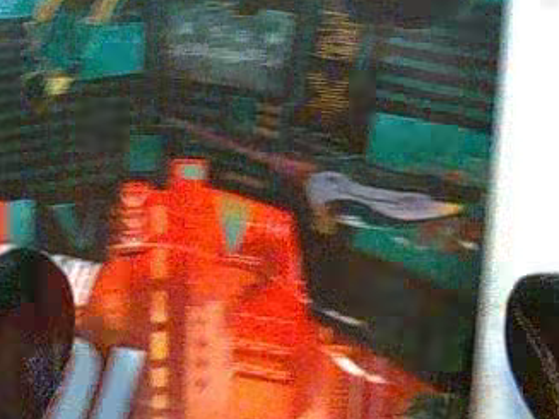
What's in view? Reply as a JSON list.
["bright red-orange shape", "dark backdrop with teal patches", "pale grey elongated shape", "two dark rounded shapes at the edges", "white area on the right"]
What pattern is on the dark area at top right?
Dark horizontal stripes
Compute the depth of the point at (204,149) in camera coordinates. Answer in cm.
13.4 cm
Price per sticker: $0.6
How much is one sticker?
One sticker costs $0.6.
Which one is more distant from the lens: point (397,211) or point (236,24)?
point (236,24)
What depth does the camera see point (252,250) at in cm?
12.3 cm
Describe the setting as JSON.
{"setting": "unclear, blurry close view", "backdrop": "dark, busy area with teal patches", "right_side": "plain white area"}
